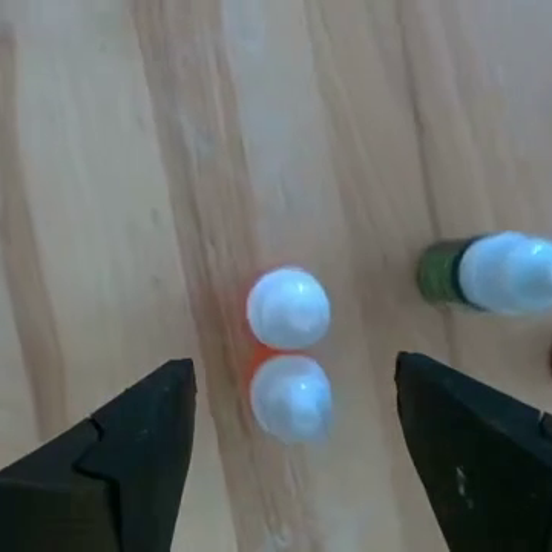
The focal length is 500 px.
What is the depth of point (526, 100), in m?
0.141
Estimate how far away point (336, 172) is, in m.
0.138
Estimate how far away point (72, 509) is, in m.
0.050
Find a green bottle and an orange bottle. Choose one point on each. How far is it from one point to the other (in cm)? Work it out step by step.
Green bottle: pixel (473, 275), depth ≈ 10.9 cm
Orange bottle: pixel (287, 312), depth ≈ 9.6 cm
Offset across the image ≈ 4.2 cm
Depth offset = 10.9 − 9.6 = 1.3 cm
Straight-line distance = √(offset across the image² + depth offset²) = √(4.2² + 1.3²) = 4.4 cm
